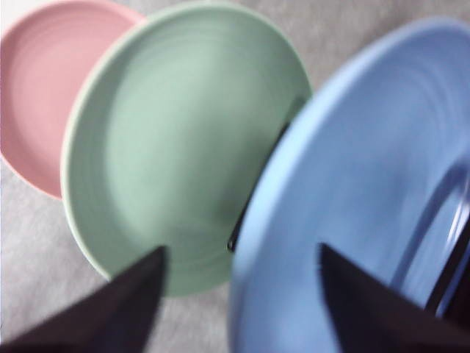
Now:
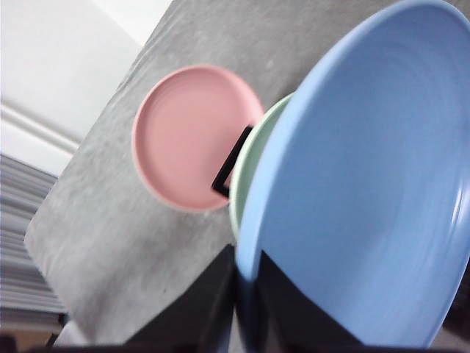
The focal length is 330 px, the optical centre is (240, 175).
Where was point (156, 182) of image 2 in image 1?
[37, 171]
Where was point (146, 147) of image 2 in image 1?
[15, 125]
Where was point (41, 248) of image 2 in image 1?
out of view
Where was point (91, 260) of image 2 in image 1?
[18, 261]
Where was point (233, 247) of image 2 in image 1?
on the gripper
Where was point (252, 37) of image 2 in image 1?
out of view
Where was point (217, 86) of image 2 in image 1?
[111, 32]
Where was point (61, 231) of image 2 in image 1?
out of view
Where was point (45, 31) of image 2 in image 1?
out of view
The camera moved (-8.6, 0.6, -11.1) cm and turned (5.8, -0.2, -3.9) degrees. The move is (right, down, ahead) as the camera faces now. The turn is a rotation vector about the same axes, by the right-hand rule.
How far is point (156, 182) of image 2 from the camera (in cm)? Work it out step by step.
Same point in image 1: (37, 171)
Lens distortion: small
Corrected for the turn = (37, 171) rotated by (-5.8, 0.2, 3.9) degrees = (38, 191)
Shift in x = 38 - 156 = -118 px
Pixels from centre = 38 - 240 = -202 px
Depth = (focal length · move right - pixels from centre · move ahead) / shift = (330 · (-8.6) - (-202) · (-11.1)) / (-118) = (-2838 - 2242.2) / (-118) = -5080.2 / (-118) = 43.1 cm
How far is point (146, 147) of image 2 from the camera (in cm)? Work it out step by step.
Same point in image 1: (15, 125)
Lens distortion: small
Corrected for the turn = (15, 125) rotated by (-5.8, 0.2, 3.9) degrees = (22, 144)
Shift in x = 22 - 146 = -124 px
Pixels from centre = 22 - 240 = -218 px
Depth = (focal length · move right - pixels from centre · move ahead) / shift = (330 · (-8.6) - (-218) · (-11.1)) / (-124) = (-2838 - 2419.8) / (-124) = -5257.8 / (-124) = 42.4 cm
